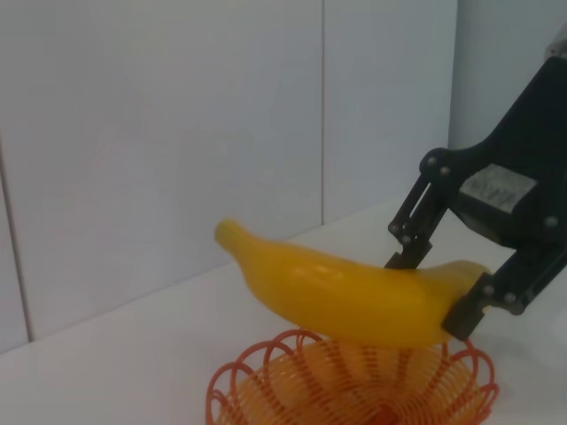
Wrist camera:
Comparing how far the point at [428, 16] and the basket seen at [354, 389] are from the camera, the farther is the point at [428, 16].
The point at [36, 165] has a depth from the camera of 0.403 m.
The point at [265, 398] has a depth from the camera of 0.308 m.
